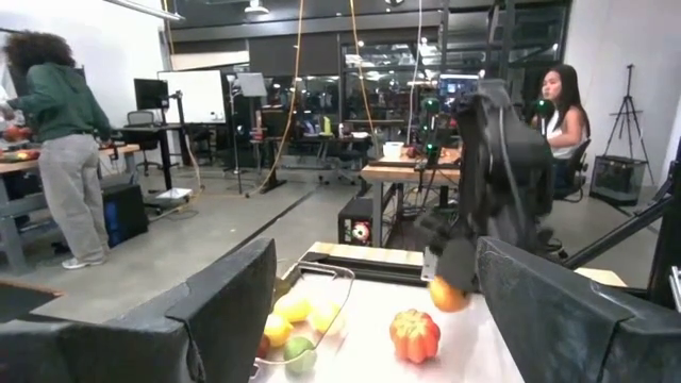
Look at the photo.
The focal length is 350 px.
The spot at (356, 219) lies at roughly 238.4 centimeters from the camera.
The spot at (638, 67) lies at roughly 461.1 centimeters from the camera.
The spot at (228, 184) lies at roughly 516.8 centimeters from the camera.
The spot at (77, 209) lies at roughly 247.4 centimeters from the camera.
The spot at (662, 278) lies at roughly 64.6 centimeters from the camera.
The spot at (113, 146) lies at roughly 327.1 centimeters from the camera.
